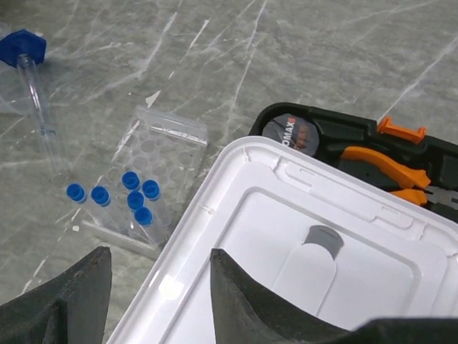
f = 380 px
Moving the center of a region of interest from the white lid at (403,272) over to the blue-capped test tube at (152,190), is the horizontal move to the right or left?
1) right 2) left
2)
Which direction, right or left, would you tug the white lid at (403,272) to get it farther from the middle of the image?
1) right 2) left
1)
